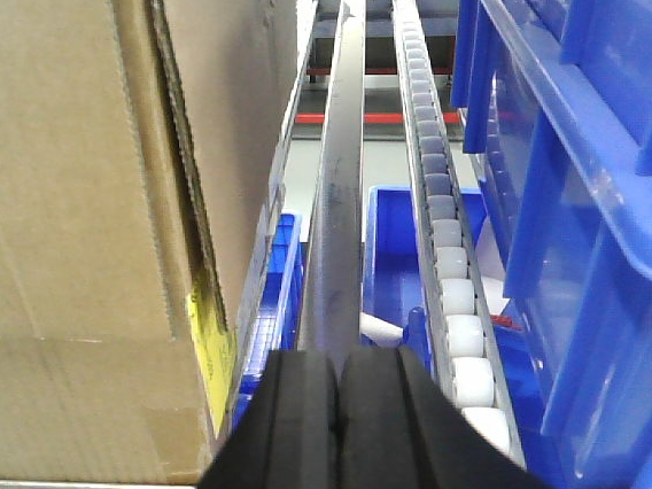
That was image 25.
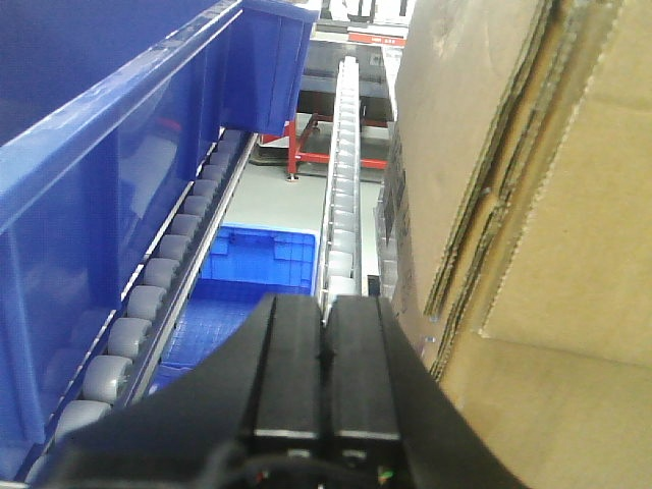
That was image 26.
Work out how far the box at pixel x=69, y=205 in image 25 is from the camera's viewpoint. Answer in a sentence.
It's roughly 16.6 centimetres from the lens.
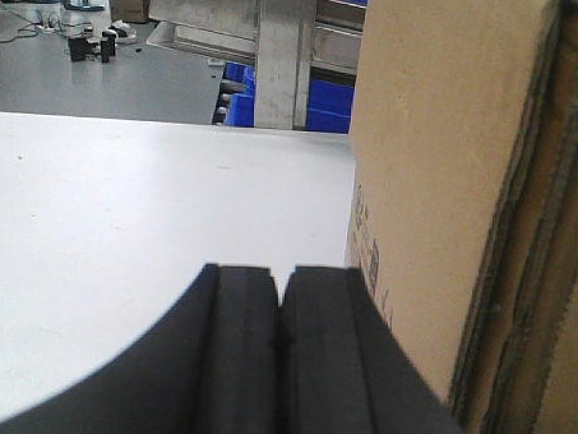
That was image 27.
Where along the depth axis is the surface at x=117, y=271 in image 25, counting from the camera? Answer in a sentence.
I'd estimate 18.1 centimetres.
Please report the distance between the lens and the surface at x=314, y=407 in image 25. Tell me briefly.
About 9.0 centimetres from the camera.
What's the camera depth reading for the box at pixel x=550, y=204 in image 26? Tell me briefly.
Approximately 16.2 centimetres.
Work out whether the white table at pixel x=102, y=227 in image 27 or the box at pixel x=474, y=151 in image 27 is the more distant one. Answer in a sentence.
The white table is the farther one.
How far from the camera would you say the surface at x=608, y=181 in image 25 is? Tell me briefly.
Roughly 19.1 centimetres.
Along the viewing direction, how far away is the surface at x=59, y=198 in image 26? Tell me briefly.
24.4 centimetres or so.
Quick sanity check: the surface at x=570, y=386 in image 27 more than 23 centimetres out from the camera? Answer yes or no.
No
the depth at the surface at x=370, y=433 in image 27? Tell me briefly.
Looks like 7.3 centimetres.
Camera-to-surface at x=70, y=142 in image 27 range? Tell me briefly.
66.5 centimetres, roughly.
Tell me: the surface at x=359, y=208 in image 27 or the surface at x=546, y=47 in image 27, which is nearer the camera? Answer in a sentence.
Pretty sure it's the surface at x=546, y=47 in image 27.
